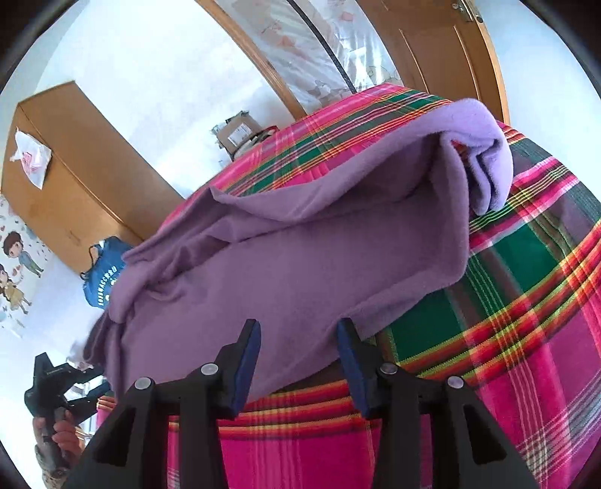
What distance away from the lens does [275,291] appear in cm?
17.0

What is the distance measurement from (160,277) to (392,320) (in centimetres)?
28.3

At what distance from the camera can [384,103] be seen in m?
0.300

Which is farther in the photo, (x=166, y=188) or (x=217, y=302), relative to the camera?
(x=166, y=188)

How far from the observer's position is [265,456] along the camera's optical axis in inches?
3.94

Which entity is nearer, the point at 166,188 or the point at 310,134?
the point at 310,134

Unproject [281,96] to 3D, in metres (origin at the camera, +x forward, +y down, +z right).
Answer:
(1.038, -0.935, -0.096)

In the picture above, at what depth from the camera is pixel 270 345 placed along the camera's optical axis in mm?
148

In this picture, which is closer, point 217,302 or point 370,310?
point 370,310

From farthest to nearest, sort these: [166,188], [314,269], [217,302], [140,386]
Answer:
[166,188] → [217,302] → [314,269] → [140,386]

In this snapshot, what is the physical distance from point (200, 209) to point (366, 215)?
0.185 meters

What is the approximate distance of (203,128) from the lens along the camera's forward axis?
3.675ft

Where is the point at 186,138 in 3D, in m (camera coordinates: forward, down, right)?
(1.145, -0.779, -0.695)

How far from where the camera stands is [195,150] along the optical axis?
1.214 metres

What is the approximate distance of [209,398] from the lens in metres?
0.062

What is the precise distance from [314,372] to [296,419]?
31 millimetres

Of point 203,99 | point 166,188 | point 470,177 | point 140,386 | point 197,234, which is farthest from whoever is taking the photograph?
point 166,188

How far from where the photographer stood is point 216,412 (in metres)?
0.061

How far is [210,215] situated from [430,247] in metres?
0.223

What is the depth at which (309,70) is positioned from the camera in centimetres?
110.0

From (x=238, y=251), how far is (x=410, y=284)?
0.165m

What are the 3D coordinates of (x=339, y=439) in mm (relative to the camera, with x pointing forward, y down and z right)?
(90, 88, 20)

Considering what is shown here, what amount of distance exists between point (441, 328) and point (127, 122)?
5.701ft
